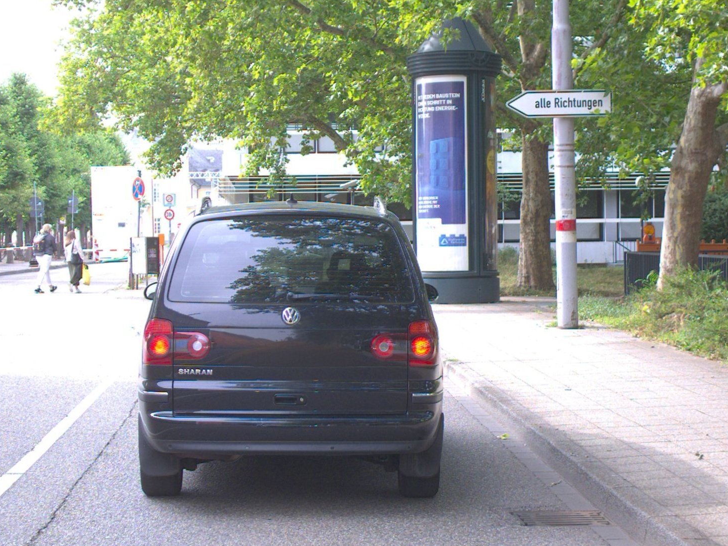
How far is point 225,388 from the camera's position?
8.95 m

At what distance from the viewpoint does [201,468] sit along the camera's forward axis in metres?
8.96

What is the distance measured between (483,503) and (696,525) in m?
1.86

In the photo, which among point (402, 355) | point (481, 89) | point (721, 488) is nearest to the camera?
point (402, 355)

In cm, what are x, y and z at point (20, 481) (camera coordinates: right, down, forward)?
(-214, 129, 1065)

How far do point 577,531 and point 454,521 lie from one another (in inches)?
26.4

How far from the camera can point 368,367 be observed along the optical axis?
29.5ft

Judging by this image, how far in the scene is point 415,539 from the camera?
29.4 ft

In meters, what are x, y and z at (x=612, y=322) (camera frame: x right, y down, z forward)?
(3.45, 0.68, 24.03)

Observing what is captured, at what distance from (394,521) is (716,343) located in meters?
9.50

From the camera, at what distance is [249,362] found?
29.2 feet

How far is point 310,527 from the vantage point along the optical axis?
9.23m

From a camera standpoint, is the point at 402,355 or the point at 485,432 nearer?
the point at 402,355

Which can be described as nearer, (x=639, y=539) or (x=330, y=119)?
(x=639, y=539)

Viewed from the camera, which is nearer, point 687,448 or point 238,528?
point 238,528

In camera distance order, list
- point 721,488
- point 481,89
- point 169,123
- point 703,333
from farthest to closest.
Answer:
point 169,123 > point 481,89 > point 703,333 > point 721,488

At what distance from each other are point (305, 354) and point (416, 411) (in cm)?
65

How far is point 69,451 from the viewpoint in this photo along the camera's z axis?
12118 millimetres

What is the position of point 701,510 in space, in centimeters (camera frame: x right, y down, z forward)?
(174, 122, 891)

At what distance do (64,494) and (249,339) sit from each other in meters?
1.95

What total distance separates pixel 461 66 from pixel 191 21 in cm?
875

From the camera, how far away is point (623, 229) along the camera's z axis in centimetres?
7011

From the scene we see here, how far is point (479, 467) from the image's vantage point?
11.6m
